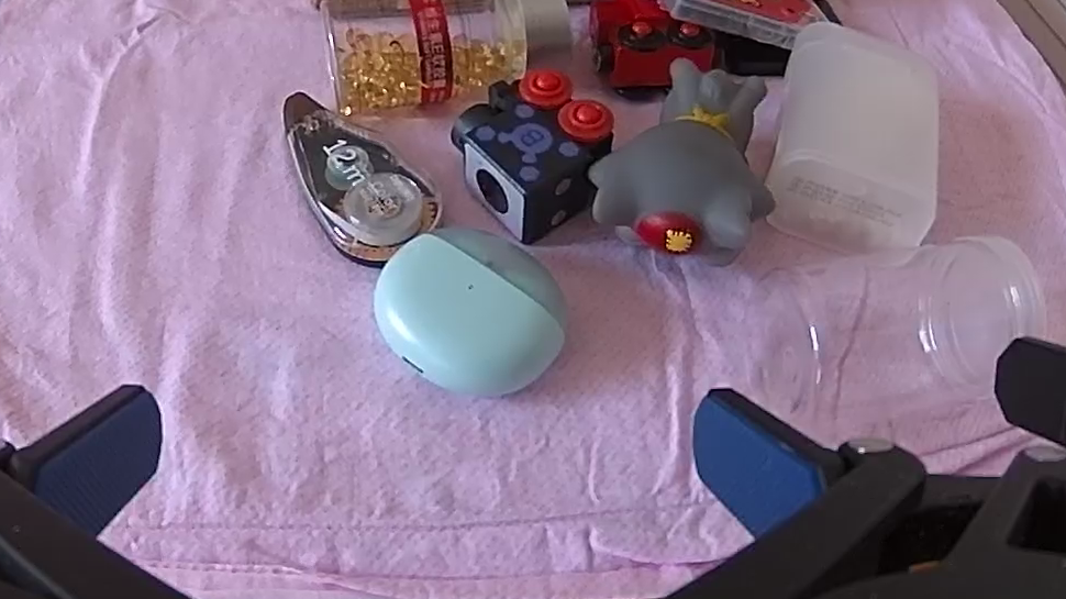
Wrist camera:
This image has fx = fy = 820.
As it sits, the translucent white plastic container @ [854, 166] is 0.041 metres tall.
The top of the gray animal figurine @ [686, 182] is 0.040 metres above the work surface.
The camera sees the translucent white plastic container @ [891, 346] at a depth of 0.246 metres.
